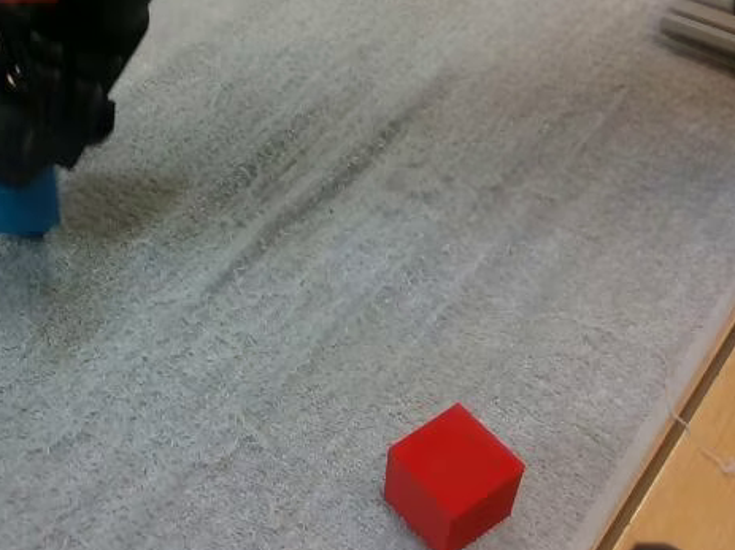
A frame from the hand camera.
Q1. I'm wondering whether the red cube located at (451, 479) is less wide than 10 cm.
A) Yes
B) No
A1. A

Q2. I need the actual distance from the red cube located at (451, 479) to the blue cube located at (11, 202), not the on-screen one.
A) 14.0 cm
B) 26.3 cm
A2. B

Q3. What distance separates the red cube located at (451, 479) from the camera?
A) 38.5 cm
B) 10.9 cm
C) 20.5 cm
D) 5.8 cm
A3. A

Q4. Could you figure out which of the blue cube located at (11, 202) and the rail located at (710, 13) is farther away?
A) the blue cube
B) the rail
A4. B

